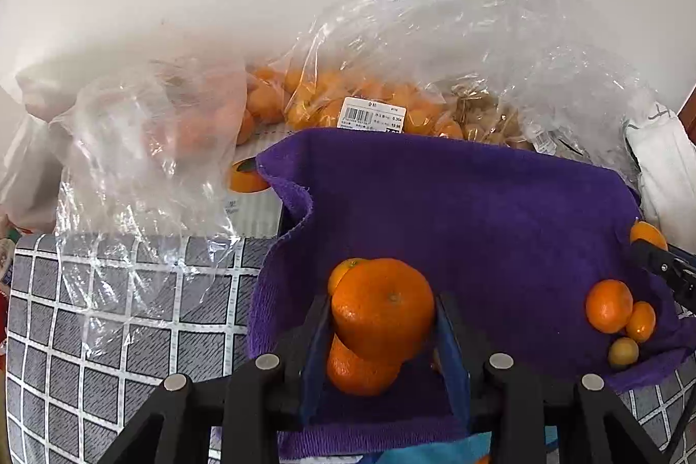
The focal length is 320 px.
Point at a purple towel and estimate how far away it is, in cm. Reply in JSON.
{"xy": [517, 233], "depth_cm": 24.4}
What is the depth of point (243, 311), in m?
0.17
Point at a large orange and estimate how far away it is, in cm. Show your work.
Location: (383, 300)
Endpoints: (332, 309), (434, 309)
Size in pixels = 434 - 332 = 102 px
True size ~ 3.6 cm
Depth = focal length * true size / size in pixels = 320 * 3.6 / 102 = 11.3 cm
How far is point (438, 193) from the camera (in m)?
0.25
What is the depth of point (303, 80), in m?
0.26
